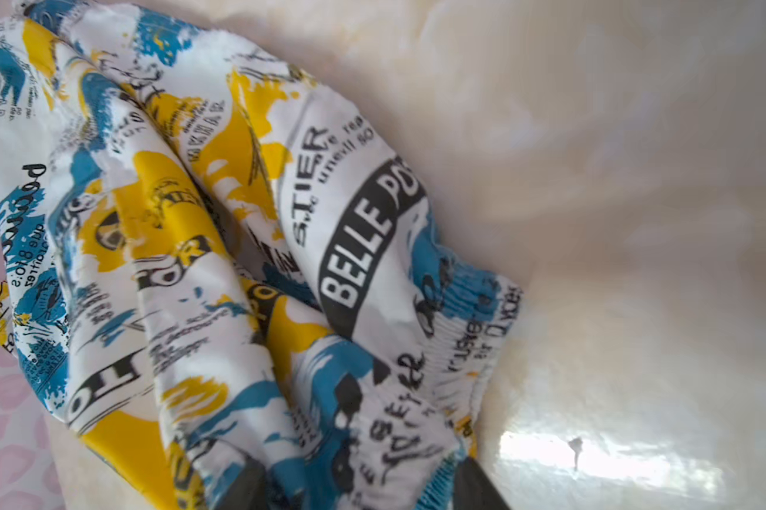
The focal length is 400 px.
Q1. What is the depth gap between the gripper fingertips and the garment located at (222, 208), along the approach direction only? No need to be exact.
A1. 5in

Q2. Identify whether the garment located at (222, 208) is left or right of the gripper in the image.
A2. Left

